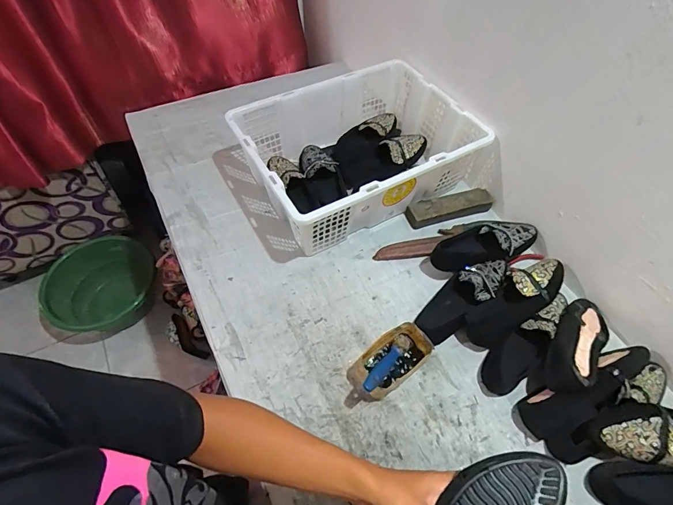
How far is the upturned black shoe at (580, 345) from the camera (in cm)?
64.5
